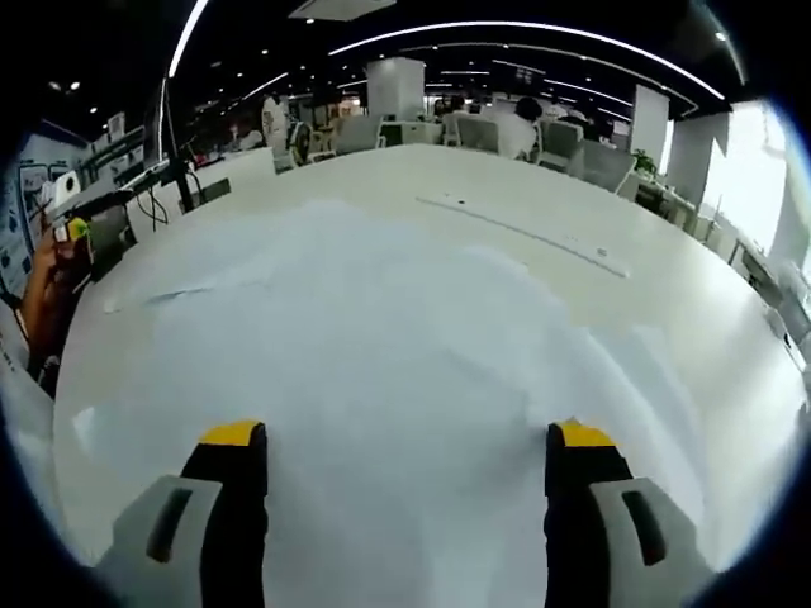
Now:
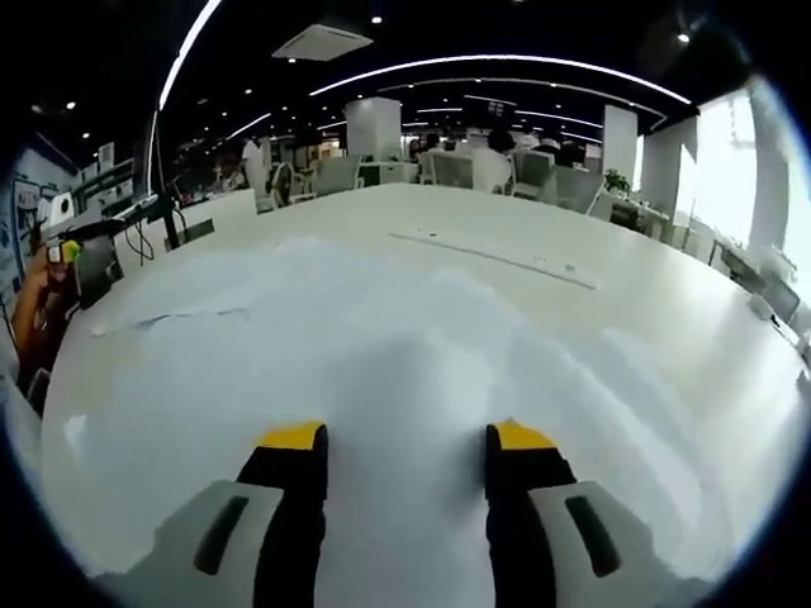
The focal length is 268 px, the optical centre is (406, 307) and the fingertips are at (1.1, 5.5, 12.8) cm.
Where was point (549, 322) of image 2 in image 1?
[580, 310]
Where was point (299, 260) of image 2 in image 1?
[319, 226]
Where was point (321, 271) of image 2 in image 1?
[340, 238]
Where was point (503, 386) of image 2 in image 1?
[534, 377]
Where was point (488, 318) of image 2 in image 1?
[519, 300]
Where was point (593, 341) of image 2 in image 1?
[622, 334]
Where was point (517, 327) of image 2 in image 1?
[550, 312]
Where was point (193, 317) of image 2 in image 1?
[207, 292]
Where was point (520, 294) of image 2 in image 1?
[551, 276]
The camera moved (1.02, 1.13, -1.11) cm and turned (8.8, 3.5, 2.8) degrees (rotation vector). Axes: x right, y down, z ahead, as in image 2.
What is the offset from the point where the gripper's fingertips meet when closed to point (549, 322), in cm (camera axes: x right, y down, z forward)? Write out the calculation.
In image 1: (580, 310)
Lens distortion: too large to triangulate
Depth ≈ 19.5 cm
Right of the camera ≈ 11.6 cm
Down from the camera ≈ 1.2 cm
From the fingertips = (right, down, depth) − fingertips = (11.6, 1.2, 19.5) − (1.1, 5.5, 12.8) = (10.5, -4.3, 6.7) cm
Between the fingers? no
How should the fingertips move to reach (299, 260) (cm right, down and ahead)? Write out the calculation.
In image 1: (319, 226)
Lens distortion: too large to triangulate
Depth ≈ 31.0 cm
Right of the camera ≈ -13.2 cm
Down from the camera ≈ -5.9 cm
From the fingertips = (right, down, depth) − fingertips = (-13.2, -5.9, 31.0) − (1.1, 5.5, 12.8) = (-14.3, -11.4, 18.2) cm
Between the fingers? no
